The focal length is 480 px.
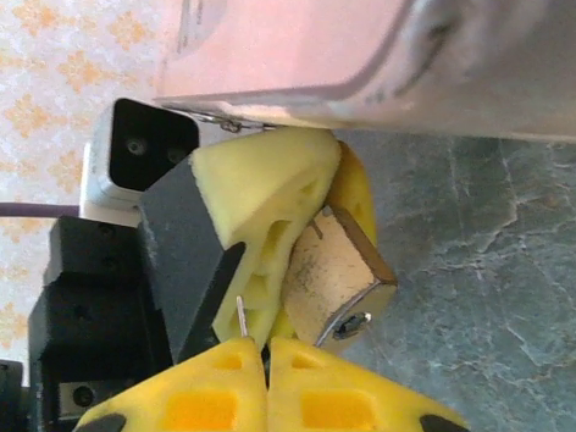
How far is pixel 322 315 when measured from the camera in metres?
0.12

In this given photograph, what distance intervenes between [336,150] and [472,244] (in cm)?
5.6

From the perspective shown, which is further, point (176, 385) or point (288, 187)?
point (288, 187)

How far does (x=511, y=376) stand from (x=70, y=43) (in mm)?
695

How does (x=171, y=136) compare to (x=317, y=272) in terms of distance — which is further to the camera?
(x=171, y=136)

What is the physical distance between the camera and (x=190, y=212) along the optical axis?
0.13 meters

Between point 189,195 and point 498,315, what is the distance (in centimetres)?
9.2

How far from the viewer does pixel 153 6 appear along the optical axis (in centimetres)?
68.6

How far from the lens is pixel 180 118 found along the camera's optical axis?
0.677ft

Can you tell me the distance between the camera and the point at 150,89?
0.69 meters

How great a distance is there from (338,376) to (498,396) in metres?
0.08

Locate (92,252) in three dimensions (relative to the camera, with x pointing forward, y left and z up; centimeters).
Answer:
(15.3, 6.3, -1.2)

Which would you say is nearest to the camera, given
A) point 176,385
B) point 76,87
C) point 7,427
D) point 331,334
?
point 176,385

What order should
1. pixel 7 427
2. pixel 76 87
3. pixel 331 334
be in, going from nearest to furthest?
1. pixel 331 334
2. pixel 7 427
3. pixel 76 87

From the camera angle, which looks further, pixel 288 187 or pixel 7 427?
pixel 7 427

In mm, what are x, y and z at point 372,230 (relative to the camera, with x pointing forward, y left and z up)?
(140, -24, -4)

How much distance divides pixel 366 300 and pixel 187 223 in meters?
0.05

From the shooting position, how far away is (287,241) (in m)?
0.12

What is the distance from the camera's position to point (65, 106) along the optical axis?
0.65 meters

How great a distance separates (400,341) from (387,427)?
4.76 inches

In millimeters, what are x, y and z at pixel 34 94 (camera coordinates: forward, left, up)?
(634, 350, 167)

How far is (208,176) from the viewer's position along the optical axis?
0.416 feet

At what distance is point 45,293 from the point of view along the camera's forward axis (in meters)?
0.14
